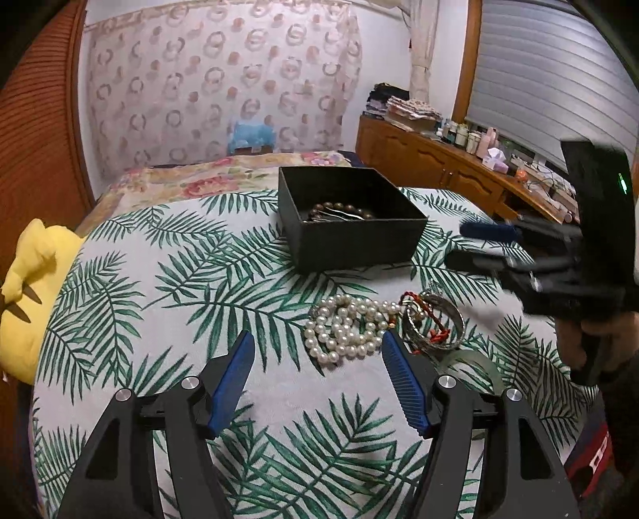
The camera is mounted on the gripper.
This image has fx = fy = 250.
Estimate the camera's range to pixel (478, 130).
1. 71.3 centimetres 2. 137.7 centimetres
=> 2
Find the depth of pixel (475, 437).
1. 12.3 centimetres 2. 6.0 centimetres 3. 51.8 centimetres 4. 25.3 centimetres
=> 1
What's the depth of pixel (400, 102) in this frame?
1. 23.6 centimetres 2. 78.9 centimetres 3. 43.1 centimetres 4. 144.3 centimetres
=> 4
